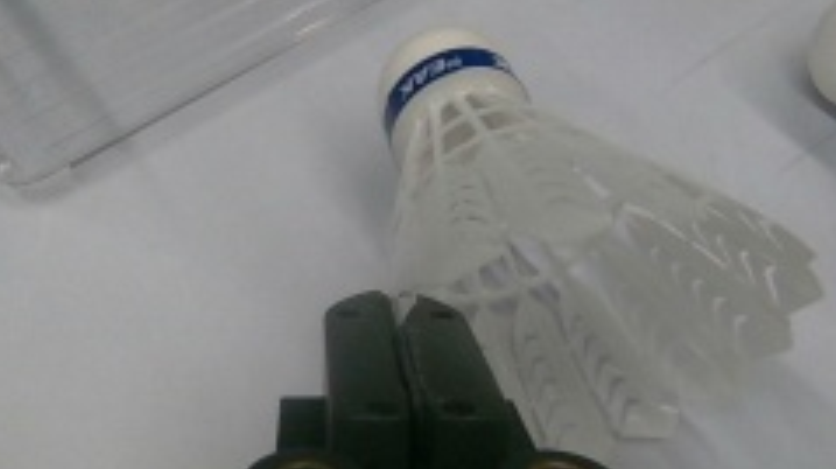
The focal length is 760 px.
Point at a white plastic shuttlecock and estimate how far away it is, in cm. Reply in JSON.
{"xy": [624, 281], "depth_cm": 11.5}
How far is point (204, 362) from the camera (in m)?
0.142
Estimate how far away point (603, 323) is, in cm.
11.5
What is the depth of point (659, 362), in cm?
11.6
